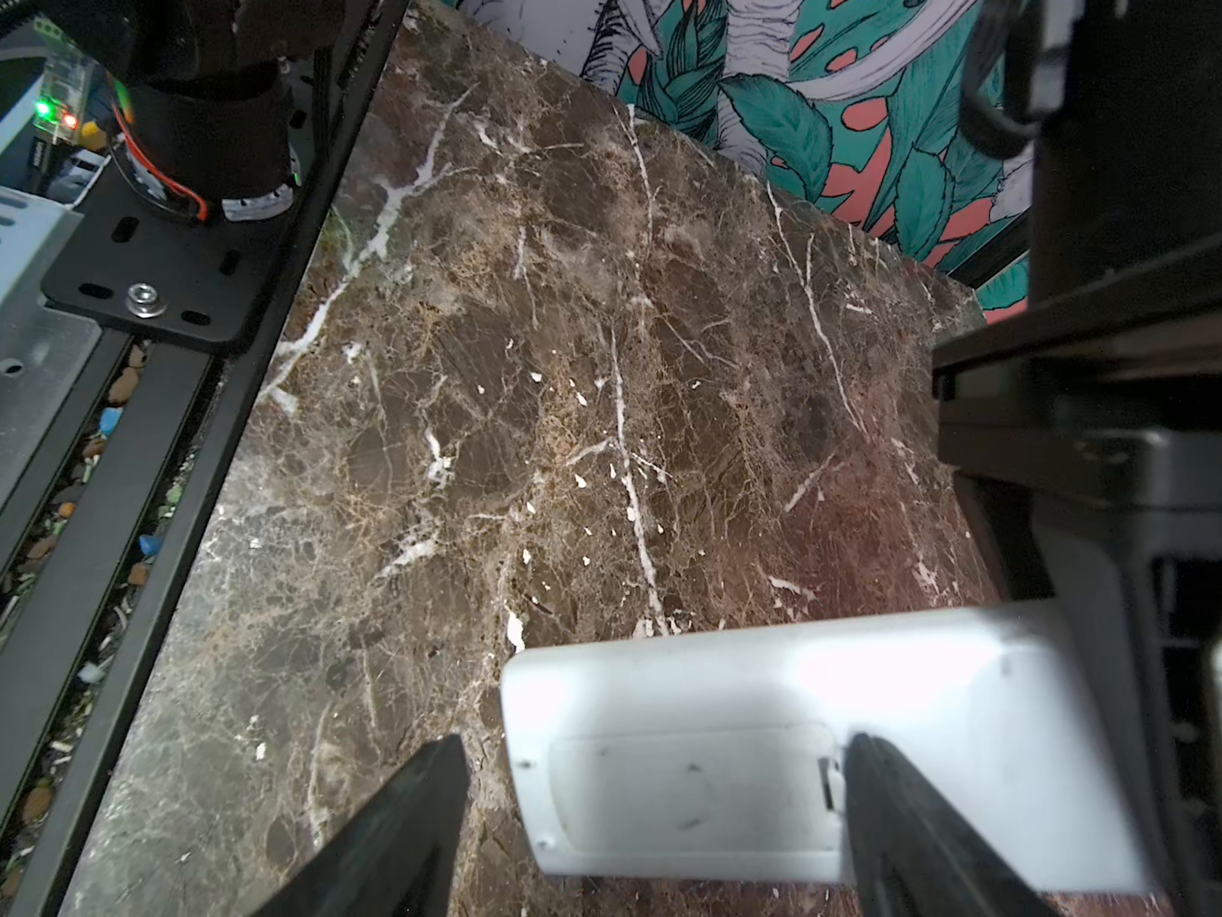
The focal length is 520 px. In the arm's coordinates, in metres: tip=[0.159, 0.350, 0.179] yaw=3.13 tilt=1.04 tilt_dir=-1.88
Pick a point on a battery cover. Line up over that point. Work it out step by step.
Battery cover: pixel (685, 785)
Spot straight below the gripper: (609, 770)
Gap right in the image ≈ 0.013 m
Gap up in the image ≈ -0.003 m
Image right, in the arm's axes = (cos(yaw), sin(yaw)) = (cos(3.13), sin(3.13)) = (-1.000, 0.012)
Image up, in the arm's axes = (-sin(yaw), cos(yaw)) = (-0.012, -1.000)
Move = gap right × image right + gap up × image up = 0.013 × (-1.000, 0.012) + (-0.003) × (-0.012, -1.000) = (-0.013, 0.003) m
Target = tip + move = (0.159, 0.350) + (-0.013, 0.003) = (0.146, 0.353) m
Length of the move = √((-0.013)² + 0.003²) = 0.013 m
Lined up before the move (within 0.02 m)? 0.013 < 0.02, so yes
